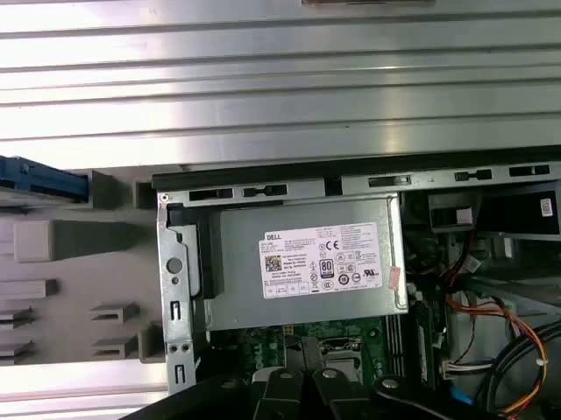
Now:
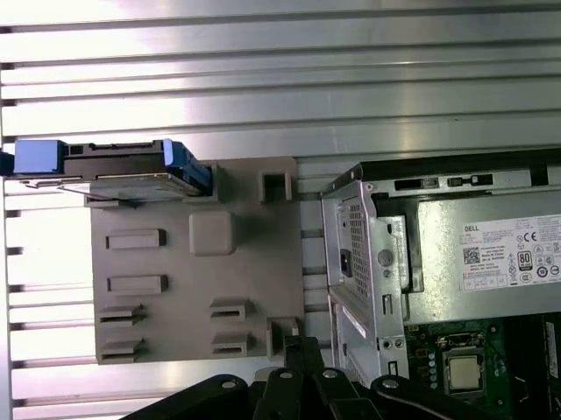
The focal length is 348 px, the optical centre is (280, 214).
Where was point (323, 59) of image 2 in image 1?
[212, 69]
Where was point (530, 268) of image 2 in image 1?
[332, 275]
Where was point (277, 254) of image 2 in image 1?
hidden
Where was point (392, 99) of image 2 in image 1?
[279, 107]
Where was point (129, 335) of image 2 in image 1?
[18, 337]
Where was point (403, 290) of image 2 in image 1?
[193, 297]
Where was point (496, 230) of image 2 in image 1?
[298, 239]
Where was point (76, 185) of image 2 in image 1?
out of view
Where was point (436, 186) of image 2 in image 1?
[231, 197]
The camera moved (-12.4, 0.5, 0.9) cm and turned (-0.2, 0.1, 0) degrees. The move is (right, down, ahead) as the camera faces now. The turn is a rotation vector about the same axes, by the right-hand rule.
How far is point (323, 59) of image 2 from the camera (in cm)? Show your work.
In image 1: (212, 69)
Lens distortion: small
With the camera's turn undone = (212, 69) rotated by (0.2, -0.1, 0) degrees = (211, 68)
Shift in x = 211 - 323 = -112 px
Pixels from centre = 211 - 280 = -69 px
Depth = (focal length × move right - pixels from centre × move ahead) / shift = (348 × (-12.4) - (-69) × 0.9) / (-112) = (-4315.2 - (-62.1)) / (-112) = -4253.1 / (-112) = 38.0 cm
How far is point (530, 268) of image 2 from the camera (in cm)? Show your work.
In image 1: (332, 275)
Lens distortion: small
With the camera's turn undone = (332, 275) rotated by (0.2, -0.1, 0) degrees = (331, 274)
Shift in x = 331 - 530 = -199 px
Pixels from centre = 331 - 280 = 51 px
Depth = (focal length × move right - pixels from centre × move ahead) / shift = (348 × (-12.4) - 51 × 0.9) / (-199) = (-4315.2 - 45.9) / (-199) = -4361.1 / (-199) = 21.9 cm
